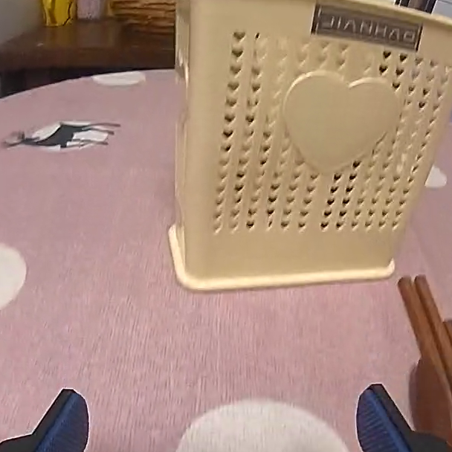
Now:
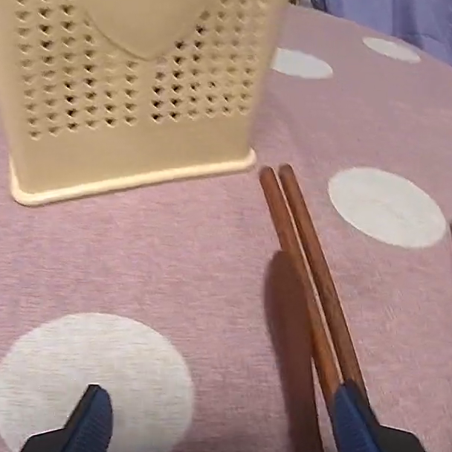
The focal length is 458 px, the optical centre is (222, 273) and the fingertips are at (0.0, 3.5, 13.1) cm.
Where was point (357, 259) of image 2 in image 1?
out of view
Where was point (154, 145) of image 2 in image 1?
[316, 249]
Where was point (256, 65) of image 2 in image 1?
[412, 187]
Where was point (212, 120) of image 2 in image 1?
[368, 232]
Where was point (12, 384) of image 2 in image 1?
out of view
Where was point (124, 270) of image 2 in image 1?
[291, 363]
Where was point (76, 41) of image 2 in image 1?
[271, 148]
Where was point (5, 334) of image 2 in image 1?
[184, 413]
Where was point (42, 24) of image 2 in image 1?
[245, 130]
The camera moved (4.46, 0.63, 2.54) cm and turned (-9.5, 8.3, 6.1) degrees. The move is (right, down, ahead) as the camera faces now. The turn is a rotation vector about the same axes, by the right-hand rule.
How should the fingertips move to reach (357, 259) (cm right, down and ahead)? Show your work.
Same point in image 1: out of view, so can't triangulate
Depth ≈ 20.9 cm
Right of the camera ≈ 6.3 cm
Down from the camera ≈ -0.7 cm
From the fingertips = (right, down, depth) - fingertips = (6.3, -0.7, 20.9) - (0.0, 3.5, 13.1) = (6.3, -4.2, 7.8) cm
Between the fingers? no
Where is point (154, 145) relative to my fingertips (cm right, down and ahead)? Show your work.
Same point in image 1: (316, 249)
Lens distortion: small
Without the rotation = (316, 249) rotated by (9.5, -8.3, -6.1) degrees = (243, 166)
Disparity in x = 243 - 154 = 89 px
Pixels from centre = 243 - 222 = 21 px
Depth = (focal length * move right - pixels from centre * move ahead) / disparity = (458 * 4.46 - 21 * 2.54) / 89 = (2042.68 - 53.34) / 89 = 1989.34 / 89 = 22.4 cm
Right of the camera ≈ -3.5 cm
Down from the camera ≈ -6.5 cm
From the fingertips = (right, down, depth) - fingertips = (-3.5, -6.5, 22.4) - (0.0, 3.5, 13.1) = (-3.5, -10.0, 9.3) cm
Between the fingers? no
